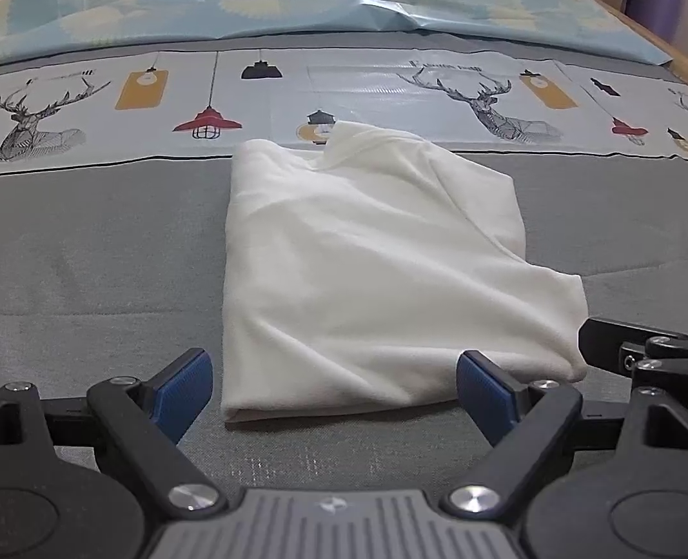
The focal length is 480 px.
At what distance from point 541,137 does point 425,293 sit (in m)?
0.380

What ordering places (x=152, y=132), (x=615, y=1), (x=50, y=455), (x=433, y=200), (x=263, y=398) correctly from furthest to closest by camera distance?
1. (x=615, y=1)
2. (x=152, y=132)
3. (x=433, y=200)
4. (x=263, y=398)
5. (x=50, y=455)

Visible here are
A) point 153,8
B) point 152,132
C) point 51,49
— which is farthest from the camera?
point 153,8

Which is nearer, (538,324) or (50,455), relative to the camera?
(50,455)

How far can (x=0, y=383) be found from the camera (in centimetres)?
26.9

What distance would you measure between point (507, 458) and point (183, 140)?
492 millimetres

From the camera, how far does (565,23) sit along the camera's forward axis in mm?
945

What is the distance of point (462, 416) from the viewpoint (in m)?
0.289

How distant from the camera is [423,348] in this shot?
0.282 metres

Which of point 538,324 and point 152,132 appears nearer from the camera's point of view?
point 538,324

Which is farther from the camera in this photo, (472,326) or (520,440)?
(472,326)

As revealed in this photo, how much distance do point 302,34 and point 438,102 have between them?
0.300 metres

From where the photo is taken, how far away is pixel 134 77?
0.585 meters

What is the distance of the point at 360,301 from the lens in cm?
29.8

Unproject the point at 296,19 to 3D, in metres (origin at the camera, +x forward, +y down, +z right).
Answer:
(0.742, -0.447, -0.082)

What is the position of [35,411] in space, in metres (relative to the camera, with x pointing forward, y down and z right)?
(0.078, 0.027, -0.060)

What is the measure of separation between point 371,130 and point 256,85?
25.1cm

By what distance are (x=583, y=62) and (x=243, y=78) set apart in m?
0.674

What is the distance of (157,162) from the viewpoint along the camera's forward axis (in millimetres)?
452

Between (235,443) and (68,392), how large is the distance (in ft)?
0.394

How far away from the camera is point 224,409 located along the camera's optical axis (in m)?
0.266

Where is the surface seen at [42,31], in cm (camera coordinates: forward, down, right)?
(65.4, -43.6, -54.5)

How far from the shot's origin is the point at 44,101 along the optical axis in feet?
1.749
